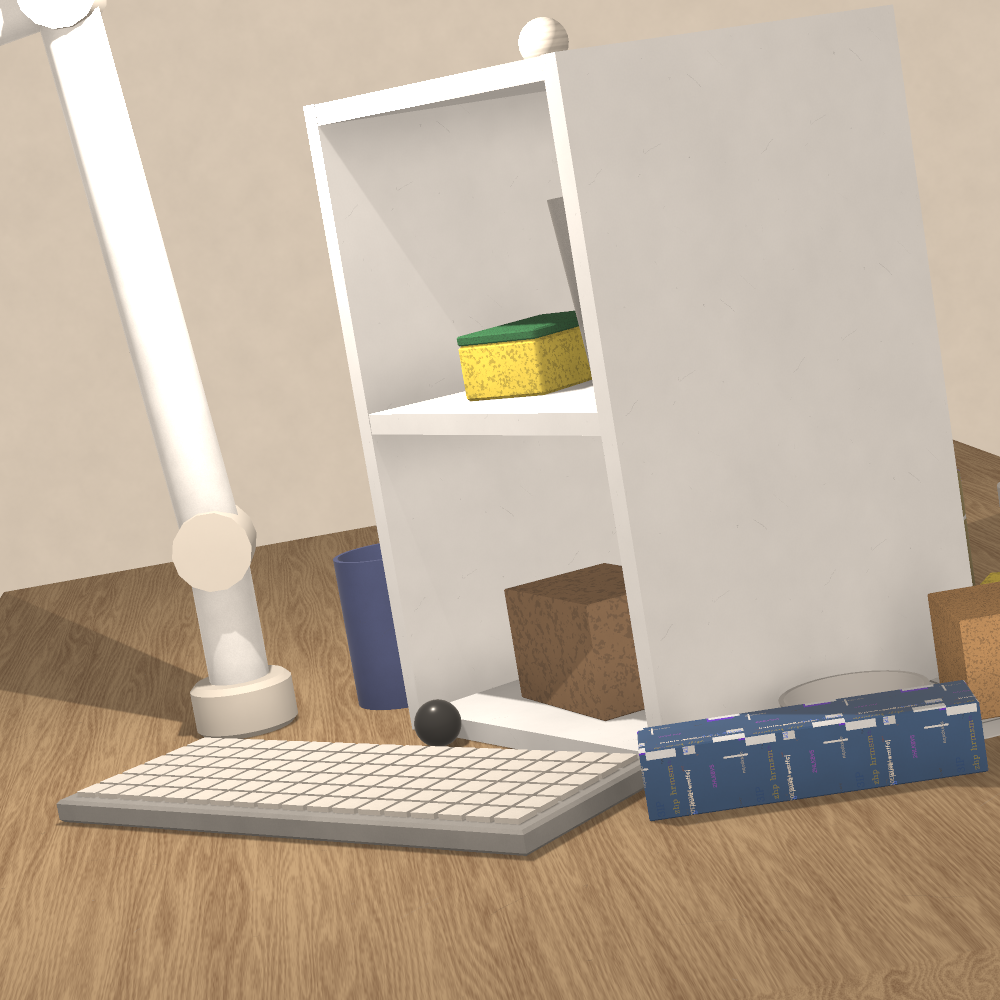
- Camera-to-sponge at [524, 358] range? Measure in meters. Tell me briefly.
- Looks like 1.40m.
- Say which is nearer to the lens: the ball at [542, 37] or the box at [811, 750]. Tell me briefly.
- Should be the box.
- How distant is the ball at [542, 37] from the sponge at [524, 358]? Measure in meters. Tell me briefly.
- Somewhere around 0.21m.
